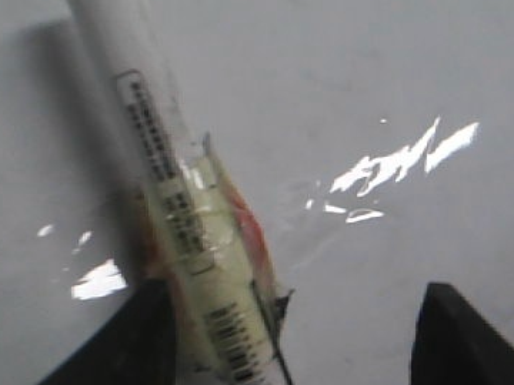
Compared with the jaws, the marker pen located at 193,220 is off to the left.
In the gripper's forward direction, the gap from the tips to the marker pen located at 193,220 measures 3.3 centimetres.
